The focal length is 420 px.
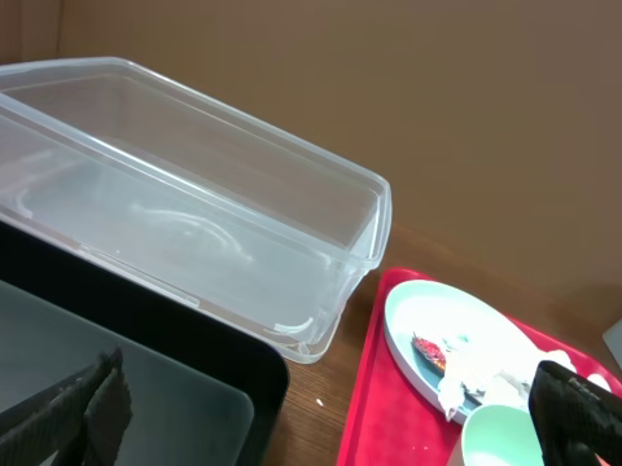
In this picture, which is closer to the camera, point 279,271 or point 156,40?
point 279,271

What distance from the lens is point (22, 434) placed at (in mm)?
66

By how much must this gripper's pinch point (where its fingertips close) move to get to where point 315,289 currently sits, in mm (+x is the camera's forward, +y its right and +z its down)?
(217, 0, 8)

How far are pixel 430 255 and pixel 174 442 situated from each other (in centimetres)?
42.2

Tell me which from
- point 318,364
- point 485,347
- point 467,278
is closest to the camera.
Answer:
point 318,364

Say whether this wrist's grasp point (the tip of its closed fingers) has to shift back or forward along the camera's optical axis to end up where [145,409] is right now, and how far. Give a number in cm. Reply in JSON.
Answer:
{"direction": "forward", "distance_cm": 15.8}

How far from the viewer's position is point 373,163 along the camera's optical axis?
1.944 ft

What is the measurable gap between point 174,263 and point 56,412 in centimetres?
27.7

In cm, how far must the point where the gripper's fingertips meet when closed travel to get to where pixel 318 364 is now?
25.1

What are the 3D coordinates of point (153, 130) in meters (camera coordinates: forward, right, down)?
(0.464, -0.171, -0.112)

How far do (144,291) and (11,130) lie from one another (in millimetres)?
158

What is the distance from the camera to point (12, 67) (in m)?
0.338

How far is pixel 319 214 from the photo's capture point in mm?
463

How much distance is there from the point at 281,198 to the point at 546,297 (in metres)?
0.427

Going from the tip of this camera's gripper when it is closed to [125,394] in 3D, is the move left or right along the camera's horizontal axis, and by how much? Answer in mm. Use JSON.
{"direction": "left", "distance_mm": 46}

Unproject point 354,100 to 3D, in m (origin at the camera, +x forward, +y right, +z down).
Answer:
(0.563, 0.059, -0.178)

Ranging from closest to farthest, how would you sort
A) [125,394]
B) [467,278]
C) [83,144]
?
1. [125,394]
2. [83,144]
3. [467,278]

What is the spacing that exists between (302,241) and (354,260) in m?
0.037

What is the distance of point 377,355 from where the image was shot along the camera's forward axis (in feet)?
1.203

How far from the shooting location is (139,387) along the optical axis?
26.4 centimetres

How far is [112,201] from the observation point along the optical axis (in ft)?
1.062

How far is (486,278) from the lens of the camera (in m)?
0.583

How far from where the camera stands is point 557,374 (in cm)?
8.3

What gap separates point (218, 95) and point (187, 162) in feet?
0.585

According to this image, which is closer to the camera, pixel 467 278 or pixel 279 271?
pixel 279 271

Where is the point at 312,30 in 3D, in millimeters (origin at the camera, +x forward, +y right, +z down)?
(539, 3, -261)
